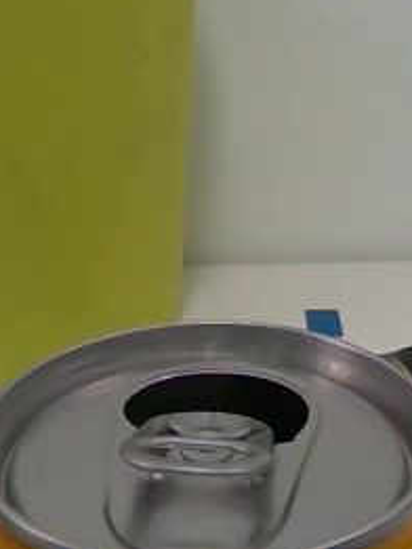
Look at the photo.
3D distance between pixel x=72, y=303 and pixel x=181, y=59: 13 centimetres
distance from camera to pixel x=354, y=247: 56 centimetres
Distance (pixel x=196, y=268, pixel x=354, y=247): 11 centimetres
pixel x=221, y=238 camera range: 56 centimetres
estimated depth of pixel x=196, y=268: 55 centimetres
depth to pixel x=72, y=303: 39 centimetres
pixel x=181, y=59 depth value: 39 centimetres
